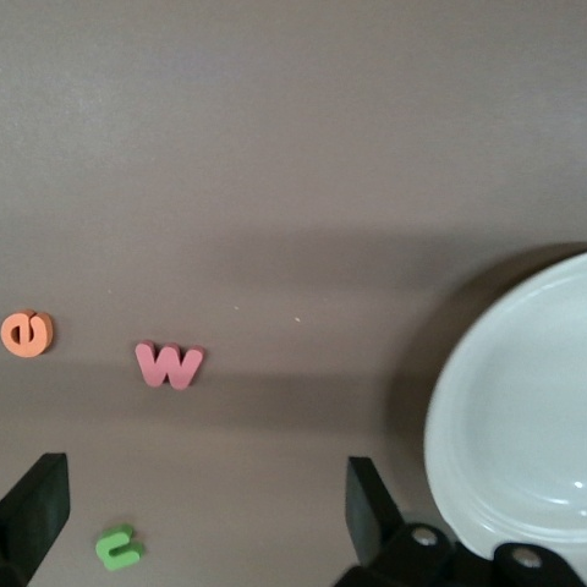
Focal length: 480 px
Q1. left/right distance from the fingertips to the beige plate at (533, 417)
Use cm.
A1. 17.4 cm to the right

